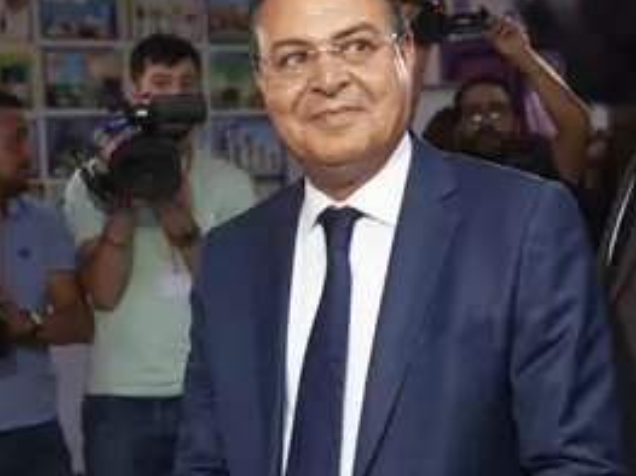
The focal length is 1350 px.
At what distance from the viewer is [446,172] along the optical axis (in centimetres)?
152

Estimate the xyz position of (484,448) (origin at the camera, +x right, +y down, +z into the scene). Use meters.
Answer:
(0.18, 0.22, 1.42)

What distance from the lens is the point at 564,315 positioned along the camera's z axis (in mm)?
1431

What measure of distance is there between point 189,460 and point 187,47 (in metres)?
1.67

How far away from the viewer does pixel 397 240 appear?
1465mm

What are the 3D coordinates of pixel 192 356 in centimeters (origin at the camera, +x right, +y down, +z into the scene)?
(-15, 14, 163)

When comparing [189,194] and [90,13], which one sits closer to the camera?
[189,194]

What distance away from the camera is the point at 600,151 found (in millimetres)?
3216

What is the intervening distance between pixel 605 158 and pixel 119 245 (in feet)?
3.75

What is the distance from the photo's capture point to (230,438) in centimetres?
150

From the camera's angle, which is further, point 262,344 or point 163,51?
point 163,51

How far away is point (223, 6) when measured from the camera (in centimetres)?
571

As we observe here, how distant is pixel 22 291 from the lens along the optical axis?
290 cm

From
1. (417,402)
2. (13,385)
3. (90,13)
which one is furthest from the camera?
(90,13)

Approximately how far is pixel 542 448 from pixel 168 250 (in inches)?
65.5

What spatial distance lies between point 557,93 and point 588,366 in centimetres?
141

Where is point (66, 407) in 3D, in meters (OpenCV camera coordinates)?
(-1.02, 0.68, 5.41)

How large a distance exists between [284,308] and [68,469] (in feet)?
5.01

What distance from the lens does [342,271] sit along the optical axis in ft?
4.87

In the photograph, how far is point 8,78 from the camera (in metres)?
5.26

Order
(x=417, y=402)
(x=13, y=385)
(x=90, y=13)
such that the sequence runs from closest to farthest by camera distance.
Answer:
(x=417, y=402) < (x=13, y=385) < (x=90, y=13)

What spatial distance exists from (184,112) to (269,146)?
10.2ft
